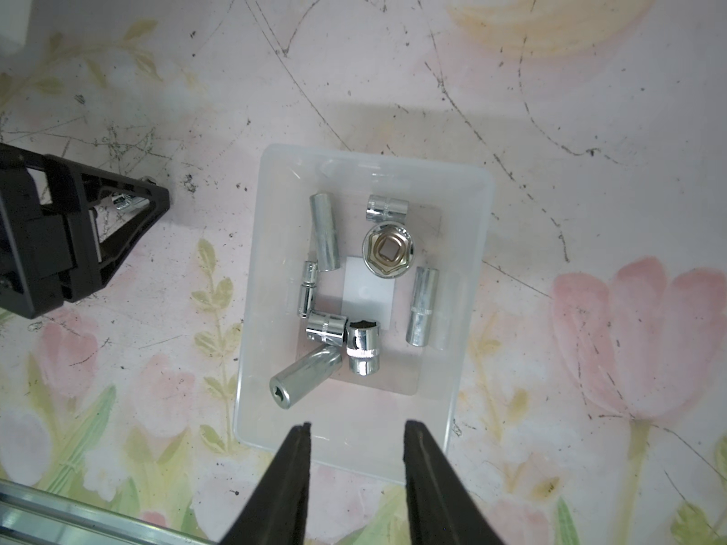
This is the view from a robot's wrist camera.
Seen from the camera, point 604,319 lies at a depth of 20.5 cm.
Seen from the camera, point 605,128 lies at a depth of 19.5 cm.
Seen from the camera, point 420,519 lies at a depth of 7.4 cm.
